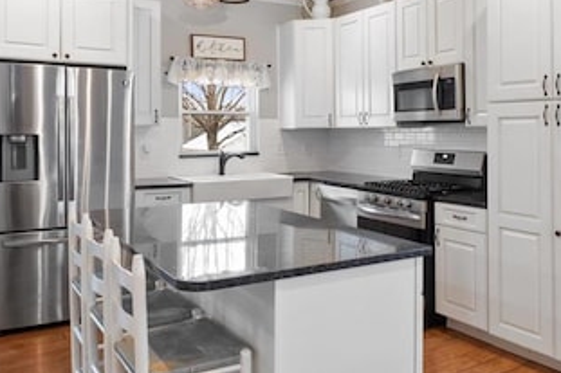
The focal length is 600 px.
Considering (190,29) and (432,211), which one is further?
(190,29)

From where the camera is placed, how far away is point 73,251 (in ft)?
9.64

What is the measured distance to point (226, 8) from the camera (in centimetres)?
543

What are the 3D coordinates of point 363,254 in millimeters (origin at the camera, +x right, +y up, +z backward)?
(285, -226, -2013)

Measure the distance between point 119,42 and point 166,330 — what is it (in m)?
2.68

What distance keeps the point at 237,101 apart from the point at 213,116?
27cm

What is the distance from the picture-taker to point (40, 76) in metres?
4.04

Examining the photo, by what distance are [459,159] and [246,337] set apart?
264 cm

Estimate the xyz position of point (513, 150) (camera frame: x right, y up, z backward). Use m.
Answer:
(1.31, 0.20, -3.22)

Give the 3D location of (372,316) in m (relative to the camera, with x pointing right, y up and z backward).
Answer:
(0.32, -0.44, -2.09)

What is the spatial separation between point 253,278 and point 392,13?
3.33 metres

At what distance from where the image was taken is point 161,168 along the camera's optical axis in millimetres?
5265

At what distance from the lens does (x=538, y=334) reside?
10.4 feet

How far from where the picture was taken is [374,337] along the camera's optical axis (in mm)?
2099

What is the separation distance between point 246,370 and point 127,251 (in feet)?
2.38

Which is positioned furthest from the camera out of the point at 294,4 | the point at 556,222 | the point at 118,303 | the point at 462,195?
the point at 294,4

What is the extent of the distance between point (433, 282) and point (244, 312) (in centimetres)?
207

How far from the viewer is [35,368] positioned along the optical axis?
140 inches

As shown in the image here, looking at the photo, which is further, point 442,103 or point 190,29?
point 190,29

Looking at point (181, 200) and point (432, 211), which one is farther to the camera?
point (181, 200)

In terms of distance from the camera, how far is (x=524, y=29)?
308 centimetres

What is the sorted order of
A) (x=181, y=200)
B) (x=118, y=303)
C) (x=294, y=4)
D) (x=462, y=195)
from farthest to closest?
1. (x=294, y=4)
2. (x=181, y=200)
3. (x=462, y=195)
4. (x=118, y=303)

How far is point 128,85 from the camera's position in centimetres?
431
